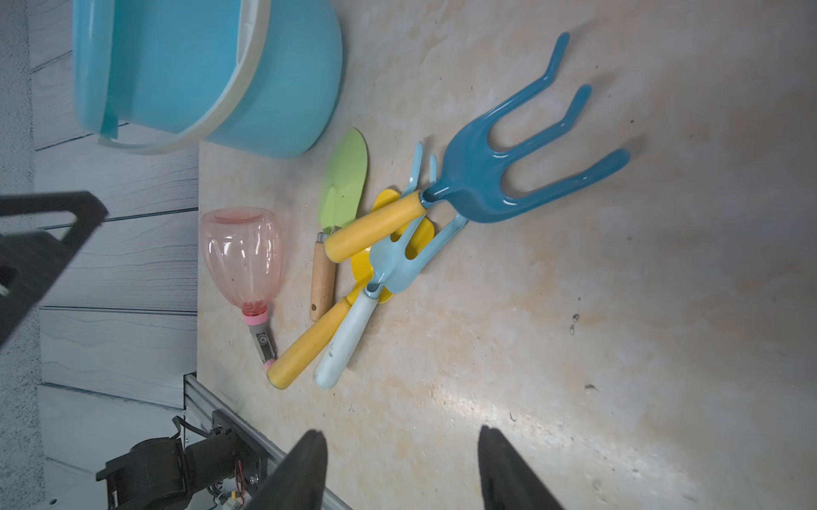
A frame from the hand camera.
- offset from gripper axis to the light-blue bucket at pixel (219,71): Left by 13.6cm, up by 11.6cm
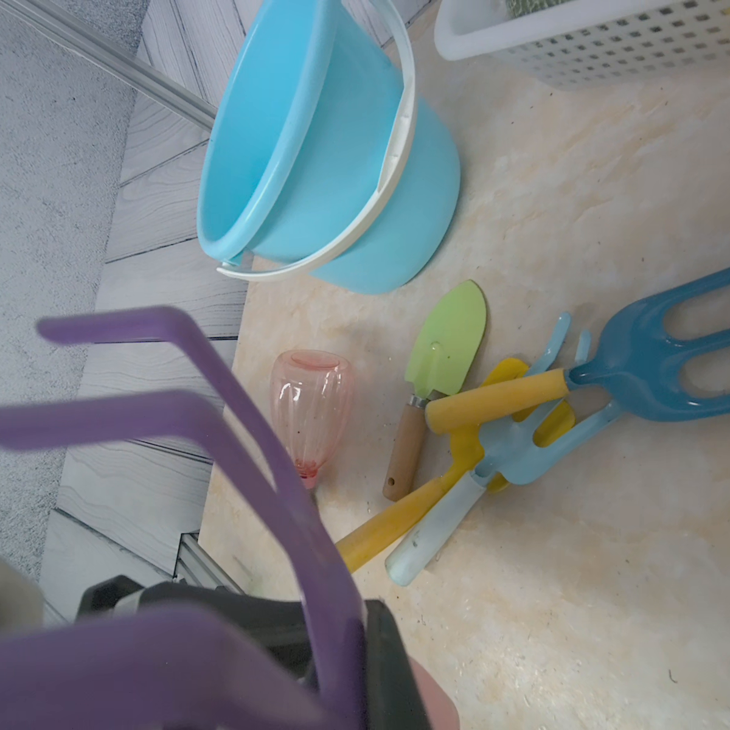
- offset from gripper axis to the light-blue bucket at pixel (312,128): Left by 3.0cm, up by 10.8cm
